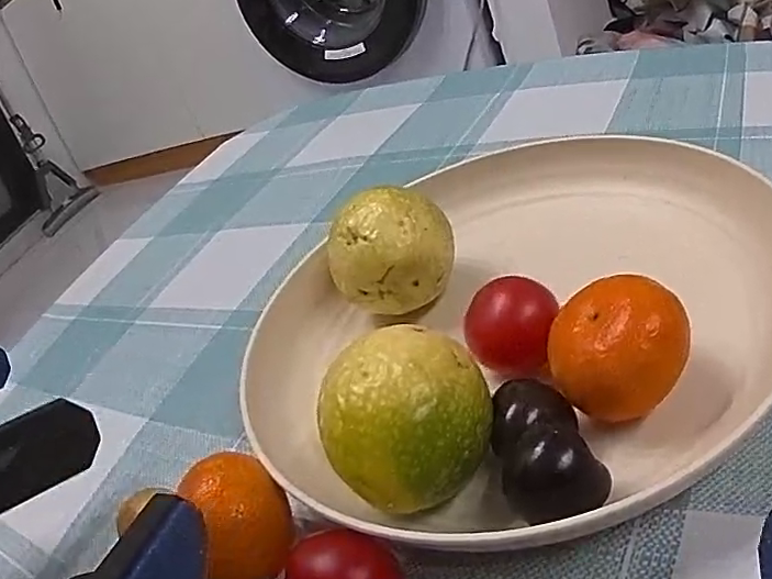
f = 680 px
Question: Is the orange seen at 619,336 narrow enough to go between the gripper's fingers at their full opening of 0.07 m? True or false?
Answer: true

Question: Direction in the image for moving the orange seen at 619,336 to the plate seen at 571,212? Answer up or down.
Answer: up

Question: Which way should someone move the orange seen at 619,336 so it appears centred left-to-right in the photo, with the camera unchanged?
Answer: left

Question: To reach where the plate seen at 571,212 sits, must the orange seen at 619,336 move closer to the camera or farther from the camera?
Answer: farther

